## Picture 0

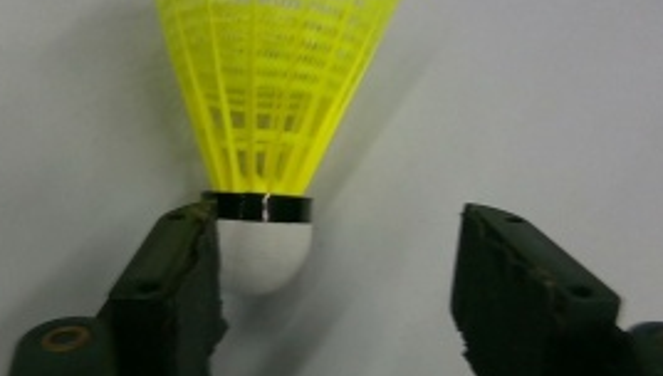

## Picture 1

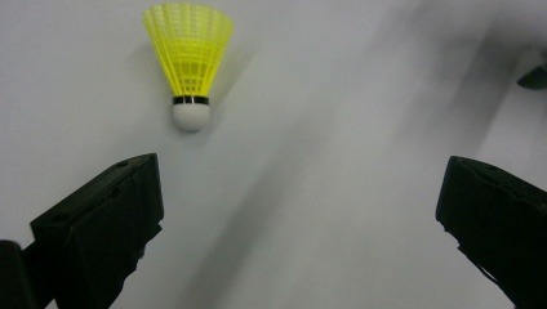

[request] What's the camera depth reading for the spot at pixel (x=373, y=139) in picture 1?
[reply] About 9in.
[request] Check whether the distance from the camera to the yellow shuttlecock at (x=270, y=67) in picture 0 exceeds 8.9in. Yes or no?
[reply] No.
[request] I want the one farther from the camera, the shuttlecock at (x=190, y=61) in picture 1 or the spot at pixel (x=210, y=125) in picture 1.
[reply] The spot at pixel (x=210, y=125) in picture 1.
